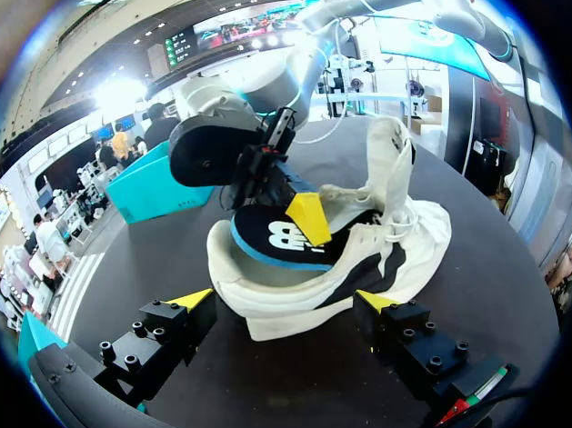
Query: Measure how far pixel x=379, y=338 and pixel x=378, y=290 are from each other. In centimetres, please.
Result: roughly 8.9 centimetres
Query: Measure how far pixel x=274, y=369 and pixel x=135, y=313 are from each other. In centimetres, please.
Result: roughly 23.5 centimetres
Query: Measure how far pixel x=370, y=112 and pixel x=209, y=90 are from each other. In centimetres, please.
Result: roughly 528.7 centimetres
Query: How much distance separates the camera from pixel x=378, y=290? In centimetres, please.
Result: Somewhere near 14.2 centimetres.
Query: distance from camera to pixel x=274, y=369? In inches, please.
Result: Its depth is about 5.6 inches.
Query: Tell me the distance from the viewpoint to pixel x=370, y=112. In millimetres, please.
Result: 4228 millimetres.
